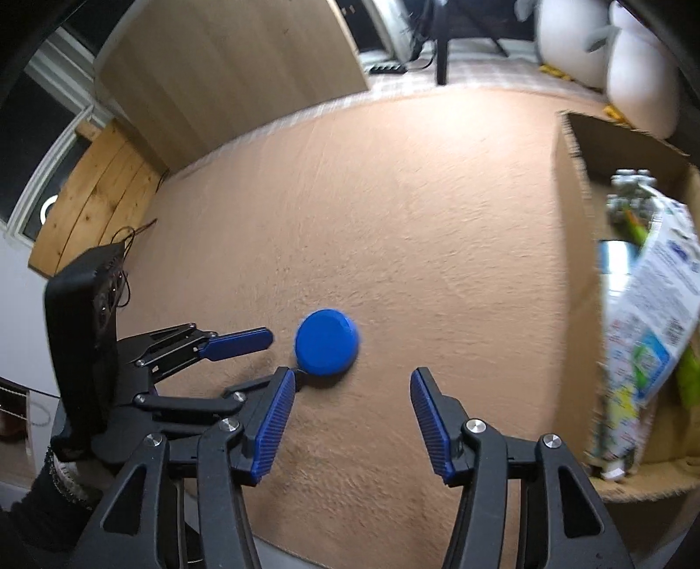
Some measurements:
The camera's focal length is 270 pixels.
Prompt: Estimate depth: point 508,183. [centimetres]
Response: around 18.9 cm

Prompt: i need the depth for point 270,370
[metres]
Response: around 0.220 m

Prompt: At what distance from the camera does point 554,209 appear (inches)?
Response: around 6.5 in

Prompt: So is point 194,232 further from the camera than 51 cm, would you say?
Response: no

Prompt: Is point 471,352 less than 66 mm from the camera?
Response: no

